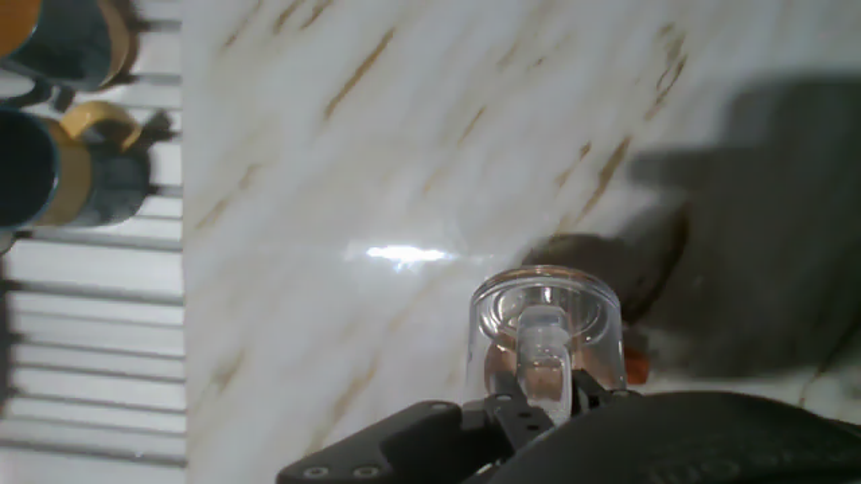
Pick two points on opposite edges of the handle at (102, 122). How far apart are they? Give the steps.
Actual span ≈ 5.6 cm
Endpoints: (66, 113), (140, 133)
Apparent span = √((140 − 66)² + (133 − 113)²) = 77 px
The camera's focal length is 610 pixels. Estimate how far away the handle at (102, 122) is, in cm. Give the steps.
Depth = focal length × actual span / apparent span = 610 × 5.6 / 77 = 44.4 cm
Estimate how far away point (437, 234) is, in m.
0.471
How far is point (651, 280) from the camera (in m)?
0.457
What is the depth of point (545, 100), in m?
0.459
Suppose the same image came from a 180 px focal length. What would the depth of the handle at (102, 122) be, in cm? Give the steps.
Depth = focal length × actual span / apparent span = 180 × 5.6 / 77 = 13.1 cm
